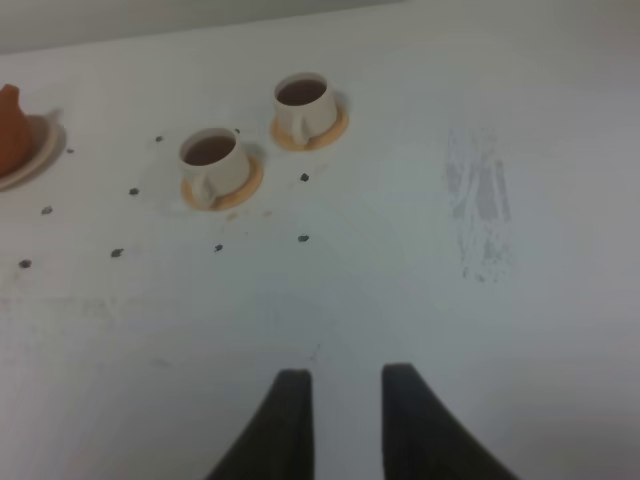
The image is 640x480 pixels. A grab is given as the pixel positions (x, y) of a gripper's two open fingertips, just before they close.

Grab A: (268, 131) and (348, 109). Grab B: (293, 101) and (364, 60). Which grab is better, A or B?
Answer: A

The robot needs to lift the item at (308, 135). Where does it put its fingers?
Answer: [[266, 125], [347, 104]]

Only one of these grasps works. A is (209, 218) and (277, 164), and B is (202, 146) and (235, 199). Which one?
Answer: B

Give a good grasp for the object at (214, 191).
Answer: [[176, 188], [259, 155]]

